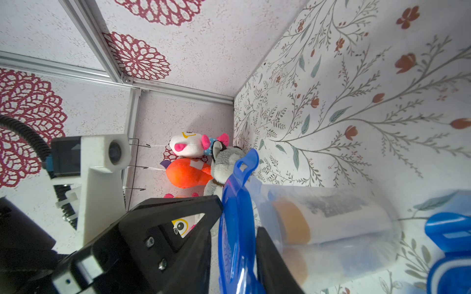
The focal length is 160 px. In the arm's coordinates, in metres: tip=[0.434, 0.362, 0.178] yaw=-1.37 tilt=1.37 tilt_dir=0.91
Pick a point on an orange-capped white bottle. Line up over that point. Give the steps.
Orange-capped white bottle: at (328, 218)
Going straight down, the gripper lands at: (306, 235)
Gap right in the picture ≈ -0.005 m, ignoring height (the point only appears right of the landing spot because of the viewpoint)
Gap up in the picture ≈ 0.009 m
Picture right, in the arm's axes = (cos(yaw), sin(yaw)) = (cos(-1.37), sin(-1.37)) = (0.199, -0.980)
Picture up, in the arm's axes = (-sin(yaw), cos(yaw)) = (0.980, 0.199)
Move = gap right × picture right + gap up × picture up = -0.005 × (0.199, -0.980) + 0.009 × (0.980, 0.199) = (0.008, 0.007) m
Target = tip + move = (0.434, 0.362) + (0.008, 0.007) = (0.442, 0.369) m
Distance to move = √(0.008² + 0.007²) = 0.011 m
Lined up before the move (within 0.02 m)? 0.011 < 0.02, so yes
